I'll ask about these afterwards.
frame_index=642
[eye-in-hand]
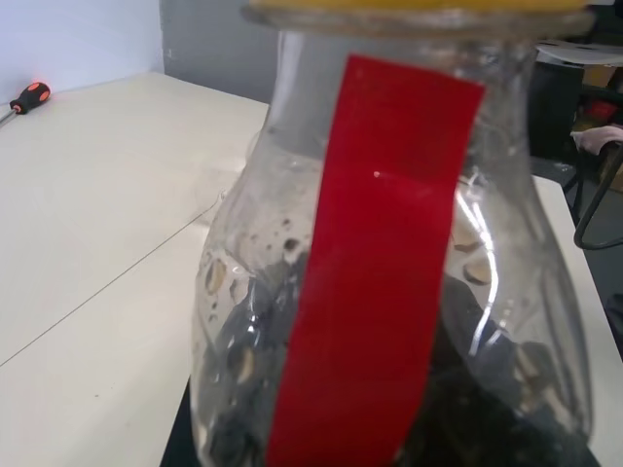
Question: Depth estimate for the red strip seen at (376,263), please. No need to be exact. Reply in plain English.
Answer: It's about 9 cm away.

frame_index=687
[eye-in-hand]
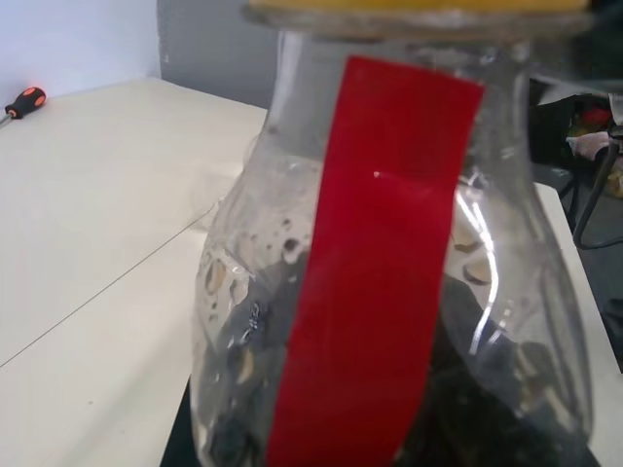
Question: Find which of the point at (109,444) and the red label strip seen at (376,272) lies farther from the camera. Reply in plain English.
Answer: I'd go with the point at (109,444).

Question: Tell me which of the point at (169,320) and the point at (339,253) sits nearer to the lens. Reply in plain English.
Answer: Looks like the point at (339,253).

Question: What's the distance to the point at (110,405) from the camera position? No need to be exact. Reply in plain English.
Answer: Around 22 cm.

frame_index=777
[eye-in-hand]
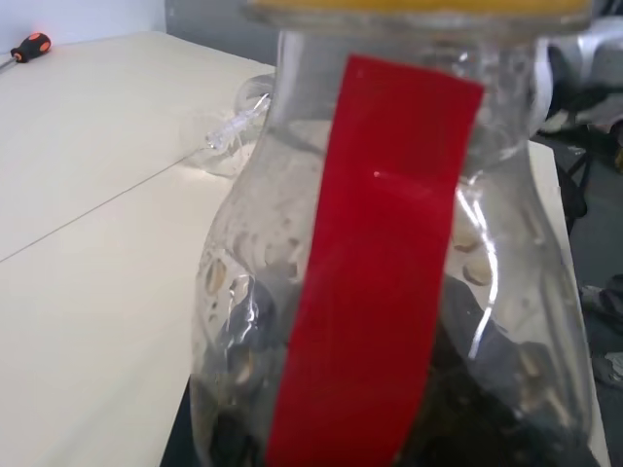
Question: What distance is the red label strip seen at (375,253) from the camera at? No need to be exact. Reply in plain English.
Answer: Maybe 8 cm.

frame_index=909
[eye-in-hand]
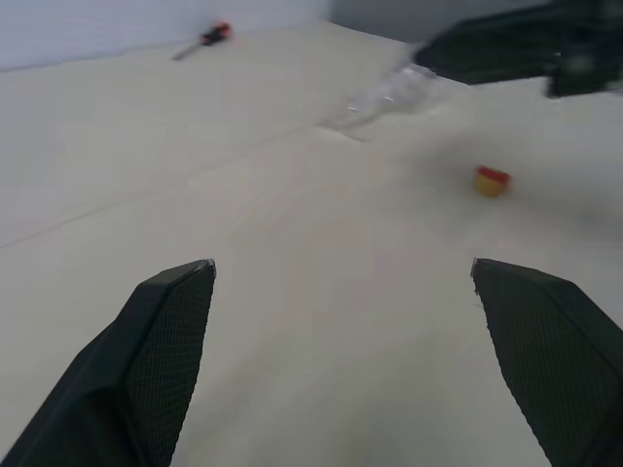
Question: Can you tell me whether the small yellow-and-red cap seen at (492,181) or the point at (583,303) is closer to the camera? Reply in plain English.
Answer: The closer one is the point at (583,303).

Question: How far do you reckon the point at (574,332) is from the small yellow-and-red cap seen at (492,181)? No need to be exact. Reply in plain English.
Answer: About 27 cm.

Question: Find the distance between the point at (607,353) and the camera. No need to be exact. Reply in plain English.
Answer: Its depth is about 6 cm.

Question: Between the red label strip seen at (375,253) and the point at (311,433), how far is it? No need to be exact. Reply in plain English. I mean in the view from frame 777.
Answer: About 4 cm, straight-line.

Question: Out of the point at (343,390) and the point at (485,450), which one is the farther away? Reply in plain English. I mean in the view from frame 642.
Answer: It's the point at (343,390).

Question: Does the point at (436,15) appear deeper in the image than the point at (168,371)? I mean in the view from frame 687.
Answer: nope

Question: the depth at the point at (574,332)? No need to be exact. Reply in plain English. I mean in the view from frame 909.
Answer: Looks like 6 cm.

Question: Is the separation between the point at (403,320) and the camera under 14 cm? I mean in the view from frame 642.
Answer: yep

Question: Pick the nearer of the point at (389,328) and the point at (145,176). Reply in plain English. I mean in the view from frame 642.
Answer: The point at (389,328) is in front.

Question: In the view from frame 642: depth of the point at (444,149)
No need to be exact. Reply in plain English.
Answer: The camera is 11 cm from the point at (444,149).

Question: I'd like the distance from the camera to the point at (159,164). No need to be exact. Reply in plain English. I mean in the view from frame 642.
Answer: Approximately 46 cm.

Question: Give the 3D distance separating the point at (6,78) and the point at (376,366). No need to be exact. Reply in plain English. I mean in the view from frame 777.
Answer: Around 64 cm, point to point.

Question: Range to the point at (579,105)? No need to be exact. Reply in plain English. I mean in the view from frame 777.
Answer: The camera is 29 cm from the point at (579,105).

